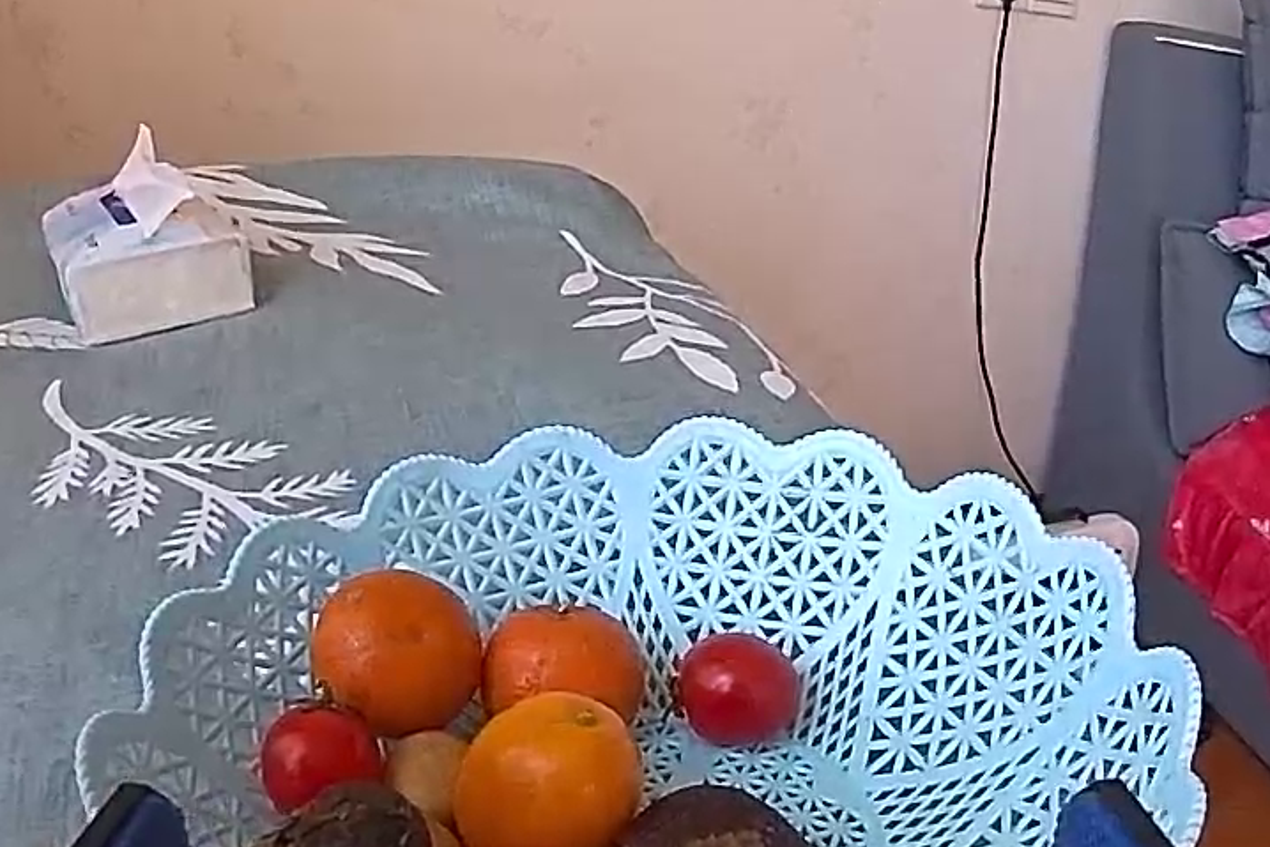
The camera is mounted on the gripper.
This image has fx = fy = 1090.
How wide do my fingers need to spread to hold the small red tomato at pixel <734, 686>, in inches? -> 1.2
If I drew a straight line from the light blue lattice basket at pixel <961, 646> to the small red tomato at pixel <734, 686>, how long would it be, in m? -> 0.056
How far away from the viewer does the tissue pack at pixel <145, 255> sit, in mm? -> 480
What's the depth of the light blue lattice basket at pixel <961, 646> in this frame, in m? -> 0.252
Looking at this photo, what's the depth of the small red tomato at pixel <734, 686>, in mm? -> 253
